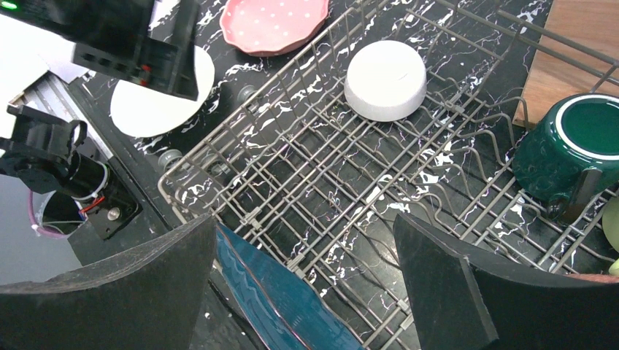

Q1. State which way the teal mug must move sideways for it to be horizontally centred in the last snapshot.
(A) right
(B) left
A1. B

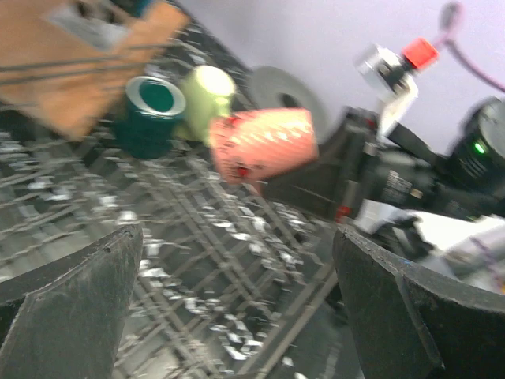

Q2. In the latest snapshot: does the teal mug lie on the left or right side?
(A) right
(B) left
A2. B

